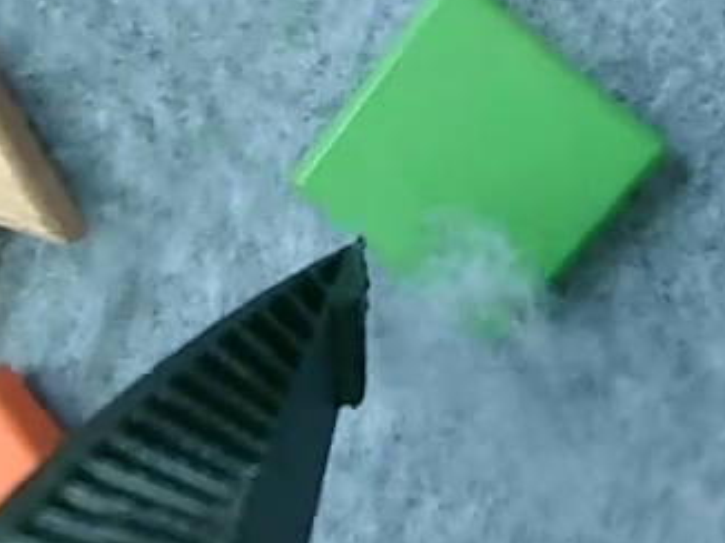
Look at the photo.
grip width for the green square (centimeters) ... 3.5
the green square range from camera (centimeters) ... 13.0
